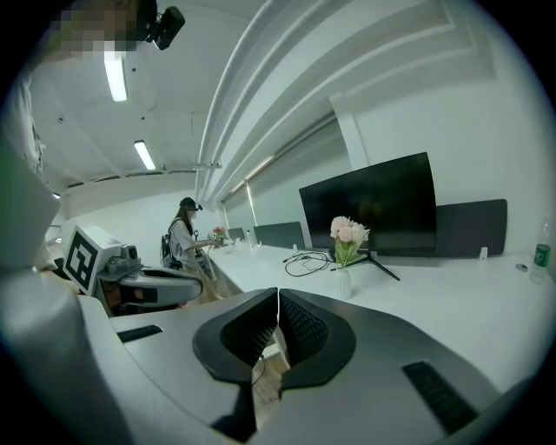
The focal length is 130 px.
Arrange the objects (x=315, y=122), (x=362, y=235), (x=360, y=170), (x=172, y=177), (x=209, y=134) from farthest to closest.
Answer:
1. (x=172, y=177)
2. (x=209, y=134)
3. (x=315, y=122)
4. (x=360, y=170)
5. (x=362, y=235)

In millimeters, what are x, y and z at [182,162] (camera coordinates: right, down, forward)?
(-2595, -1586, 2871)

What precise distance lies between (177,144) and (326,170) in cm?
303.8

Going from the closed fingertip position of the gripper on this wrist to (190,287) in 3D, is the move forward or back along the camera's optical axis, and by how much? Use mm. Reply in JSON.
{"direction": "forward", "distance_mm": 31}

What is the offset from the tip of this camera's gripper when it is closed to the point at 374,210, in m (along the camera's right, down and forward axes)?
(0.394, -0.099, 0.355)

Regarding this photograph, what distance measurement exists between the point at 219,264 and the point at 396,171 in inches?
55.22

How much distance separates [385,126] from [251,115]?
1151mm

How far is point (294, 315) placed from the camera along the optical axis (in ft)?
0.261

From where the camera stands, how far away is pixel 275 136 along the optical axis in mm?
1117

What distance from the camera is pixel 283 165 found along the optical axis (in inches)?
54.08

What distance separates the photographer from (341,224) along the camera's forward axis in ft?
1.285

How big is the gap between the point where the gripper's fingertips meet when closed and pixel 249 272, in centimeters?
83.7

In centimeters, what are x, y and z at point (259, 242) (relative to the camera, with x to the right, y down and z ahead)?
(-24.1, 24.2, 157.9)

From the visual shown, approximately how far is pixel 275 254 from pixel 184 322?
110.3 centimetres

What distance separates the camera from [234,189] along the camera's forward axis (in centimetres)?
255.8

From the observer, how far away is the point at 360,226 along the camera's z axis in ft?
1.227

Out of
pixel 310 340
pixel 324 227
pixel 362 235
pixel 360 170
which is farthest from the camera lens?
pixel 324 227

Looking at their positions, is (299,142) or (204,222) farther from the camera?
(204,222)

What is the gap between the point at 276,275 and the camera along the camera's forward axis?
0.747m

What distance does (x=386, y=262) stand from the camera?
530mm

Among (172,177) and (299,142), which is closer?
(299,142)

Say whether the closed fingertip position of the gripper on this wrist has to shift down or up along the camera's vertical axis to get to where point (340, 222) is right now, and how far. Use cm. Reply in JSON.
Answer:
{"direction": "up", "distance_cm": 5.3}

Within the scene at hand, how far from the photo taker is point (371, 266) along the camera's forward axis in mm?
545

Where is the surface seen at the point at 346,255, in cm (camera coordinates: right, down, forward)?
(21.7, 10.9, 39.2)

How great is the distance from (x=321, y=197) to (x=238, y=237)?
172.1 centimetres

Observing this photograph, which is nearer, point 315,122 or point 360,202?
point 360,202

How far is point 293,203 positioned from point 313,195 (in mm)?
730
